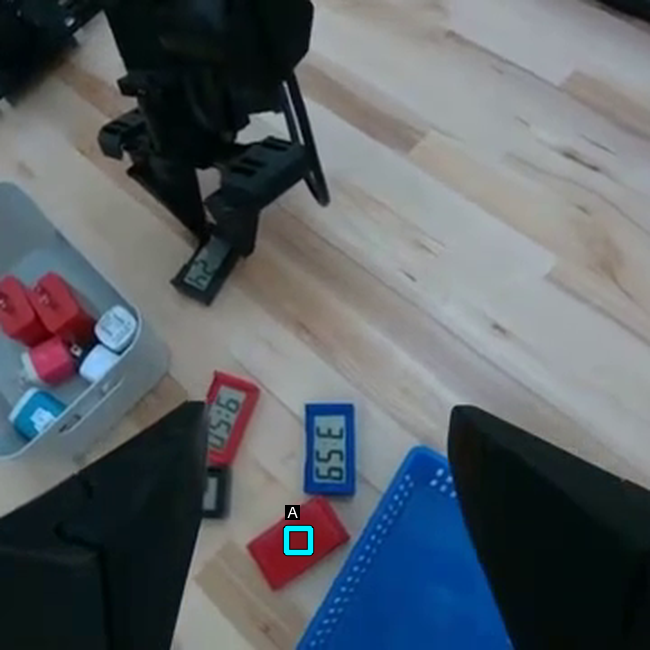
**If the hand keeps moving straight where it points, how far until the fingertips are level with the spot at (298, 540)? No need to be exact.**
22 centimetres.

